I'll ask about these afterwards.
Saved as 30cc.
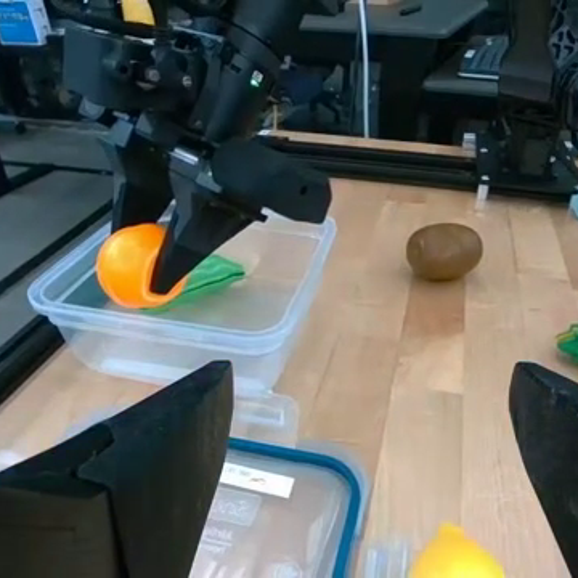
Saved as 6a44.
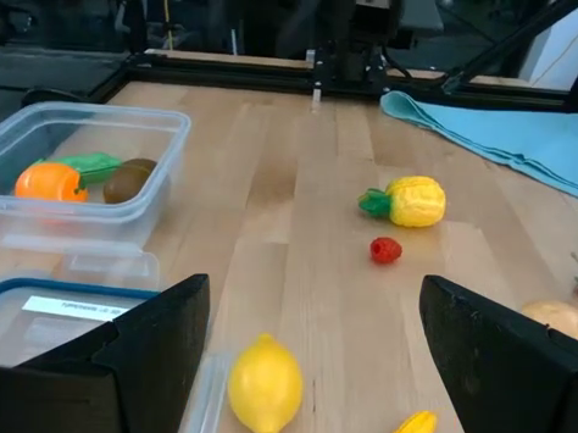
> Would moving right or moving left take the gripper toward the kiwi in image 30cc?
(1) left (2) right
2
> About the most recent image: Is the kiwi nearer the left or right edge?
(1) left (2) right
1
